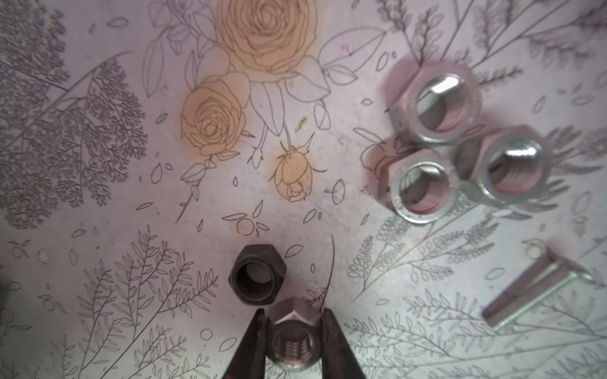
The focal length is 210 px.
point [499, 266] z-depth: 3 inches
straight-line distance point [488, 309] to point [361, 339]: 2 inches
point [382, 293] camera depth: 3 inches
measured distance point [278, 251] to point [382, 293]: 2 inches
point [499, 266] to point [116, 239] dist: 6 inches
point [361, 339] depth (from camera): 4 inches
